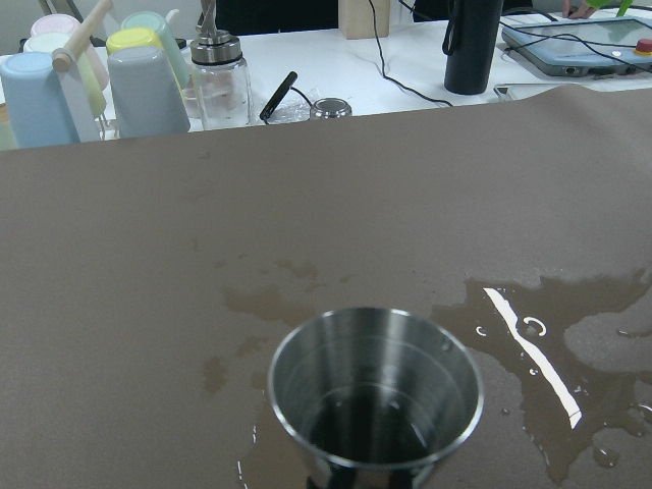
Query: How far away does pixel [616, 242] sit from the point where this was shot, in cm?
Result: 32 cm
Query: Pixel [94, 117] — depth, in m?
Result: 0.47 m
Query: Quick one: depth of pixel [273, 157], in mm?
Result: 420 mm
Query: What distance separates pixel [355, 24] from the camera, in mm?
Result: 1012 mm
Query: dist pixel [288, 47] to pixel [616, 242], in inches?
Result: 33 in
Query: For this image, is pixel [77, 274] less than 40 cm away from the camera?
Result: yep
